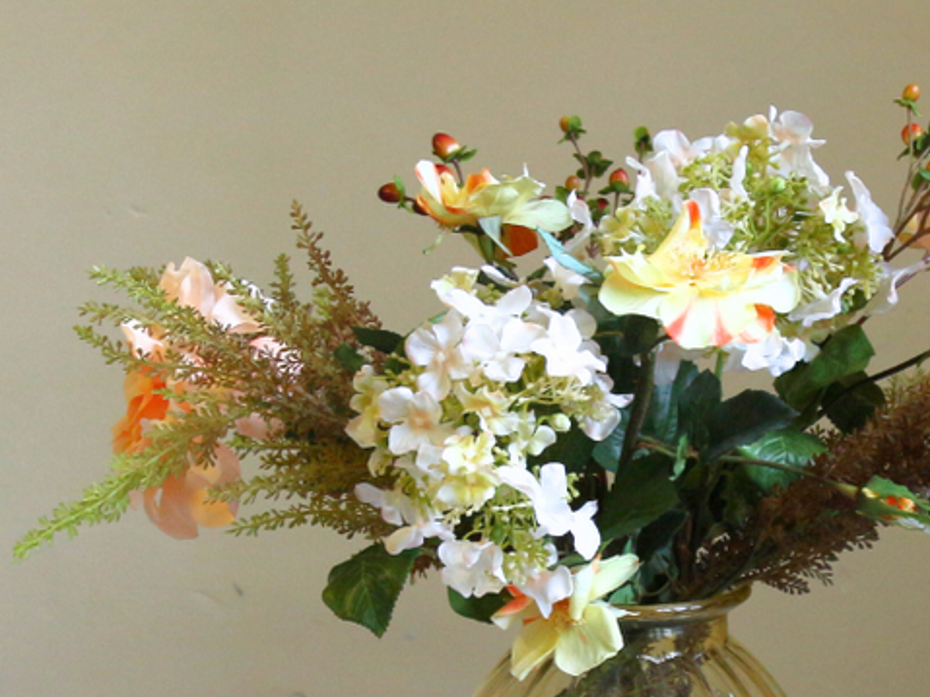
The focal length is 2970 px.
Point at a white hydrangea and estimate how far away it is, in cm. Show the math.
Pixel: (484, 431)
Endpoints: (470, 595), (499, 280)
Apparent size = √((499 - 470)² + (595 - 280)²) = 316 px
True size ≈ 12.0 cm
Distance from the camera = focal length × true size / apparent size = 2970 × 12.0 / 316 = 112.8 cm
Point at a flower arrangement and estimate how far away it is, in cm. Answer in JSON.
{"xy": [703, 397], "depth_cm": 121.6}
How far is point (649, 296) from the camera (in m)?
1.129
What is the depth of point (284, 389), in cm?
121.3
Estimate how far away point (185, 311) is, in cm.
120.6
